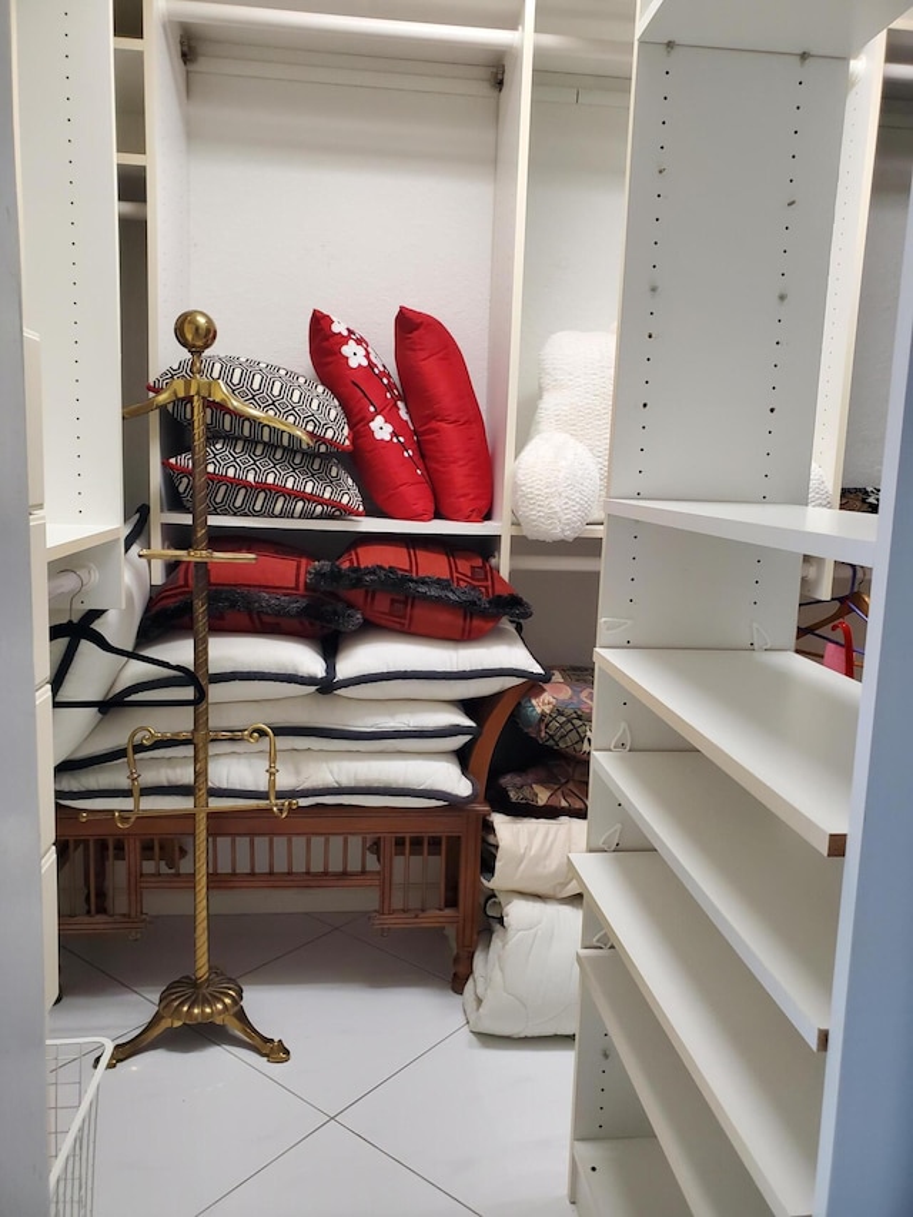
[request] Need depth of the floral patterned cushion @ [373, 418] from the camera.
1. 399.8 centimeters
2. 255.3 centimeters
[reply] 2
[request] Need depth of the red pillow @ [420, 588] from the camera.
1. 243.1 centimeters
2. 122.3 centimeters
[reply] 1
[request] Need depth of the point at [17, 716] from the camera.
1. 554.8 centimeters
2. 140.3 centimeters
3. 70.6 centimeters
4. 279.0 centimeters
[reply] 2
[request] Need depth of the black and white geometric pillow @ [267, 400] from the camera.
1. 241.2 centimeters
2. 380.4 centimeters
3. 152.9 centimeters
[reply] 1
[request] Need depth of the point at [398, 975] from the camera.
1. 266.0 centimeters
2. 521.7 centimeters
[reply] 1
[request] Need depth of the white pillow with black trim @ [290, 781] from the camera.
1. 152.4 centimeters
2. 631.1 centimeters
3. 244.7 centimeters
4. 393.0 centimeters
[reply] 3
